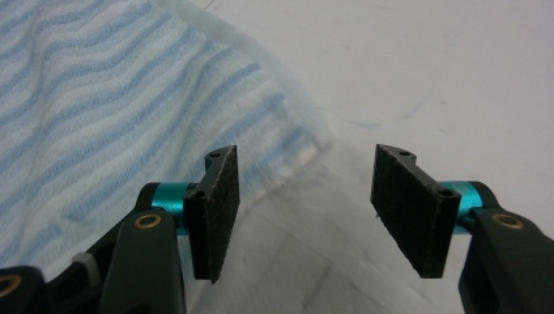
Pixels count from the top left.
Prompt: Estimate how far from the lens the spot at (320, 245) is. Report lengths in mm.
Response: 115 millimetres

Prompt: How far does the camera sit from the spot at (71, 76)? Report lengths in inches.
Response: 5.8 inches

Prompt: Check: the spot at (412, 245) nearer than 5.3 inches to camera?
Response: Yes

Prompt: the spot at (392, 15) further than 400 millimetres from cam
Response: No

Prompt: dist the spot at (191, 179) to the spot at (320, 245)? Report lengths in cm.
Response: 5.8 centimetres

